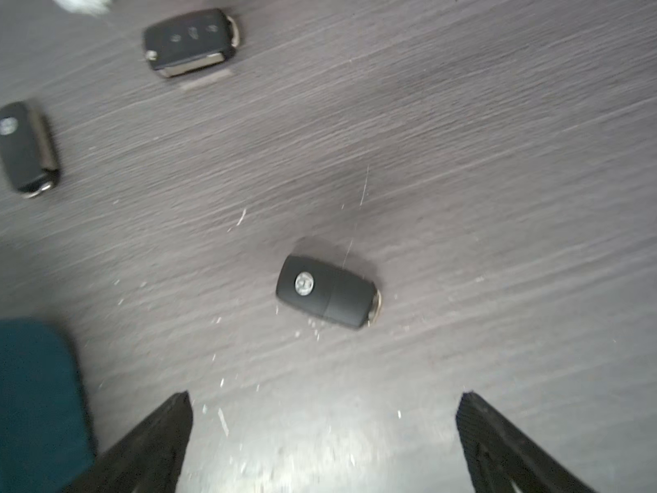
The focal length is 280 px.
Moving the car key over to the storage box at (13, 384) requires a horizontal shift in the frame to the left.
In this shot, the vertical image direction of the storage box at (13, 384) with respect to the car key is down.
